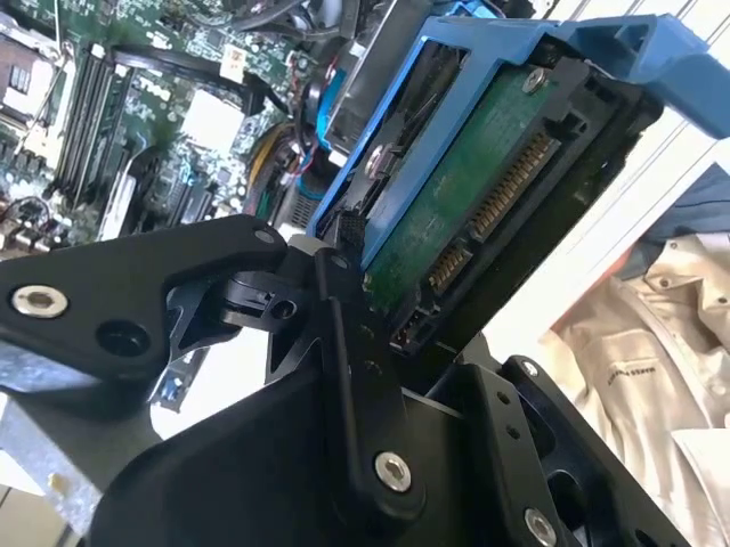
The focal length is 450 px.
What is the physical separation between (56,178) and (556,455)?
475 millimetres

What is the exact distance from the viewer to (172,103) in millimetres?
395

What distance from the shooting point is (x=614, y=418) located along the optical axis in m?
0.62

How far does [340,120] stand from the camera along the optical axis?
292 millimetres

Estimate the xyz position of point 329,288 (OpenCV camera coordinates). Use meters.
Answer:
(-0.008, 0.004, 0.100)

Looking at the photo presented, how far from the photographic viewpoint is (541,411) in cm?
10.7

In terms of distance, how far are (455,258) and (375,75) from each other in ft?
0.67

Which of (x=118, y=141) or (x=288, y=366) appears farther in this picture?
(x=118, y=141)

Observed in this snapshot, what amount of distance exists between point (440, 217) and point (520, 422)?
1.96 inches

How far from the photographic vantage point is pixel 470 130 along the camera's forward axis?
0.11 m

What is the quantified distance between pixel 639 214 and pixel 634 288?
13.41 inches

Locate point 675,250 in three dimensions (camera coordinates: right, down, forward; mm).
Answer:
(557, -40, 798)

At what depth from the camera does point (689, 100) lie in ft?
0.25

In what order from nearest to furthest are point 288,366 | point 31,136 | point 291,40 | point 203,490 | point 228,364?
point 203,490, point 288,366, point 291,40, point 31,136, point 228,364

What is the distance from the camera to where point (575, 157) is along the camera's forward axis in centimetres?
8.7

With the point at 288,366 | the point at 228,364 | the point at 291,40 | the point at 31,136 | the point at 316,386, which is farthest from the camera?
the point at 228,364

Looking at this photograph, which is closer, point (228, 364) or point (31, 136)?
point (31, 136)

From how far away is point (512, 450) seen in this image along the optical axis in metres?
0.08

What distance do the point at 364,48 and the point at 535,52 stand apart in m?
0.23

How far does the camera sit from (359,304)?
96mm

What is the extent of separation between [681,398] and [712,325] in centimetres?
17.1

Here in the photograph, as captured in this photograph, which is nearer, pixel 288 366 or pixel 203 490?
pixel 203 490

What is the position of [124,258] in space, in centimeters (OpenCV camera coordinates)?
(-4.1, -0.2, 7.7)
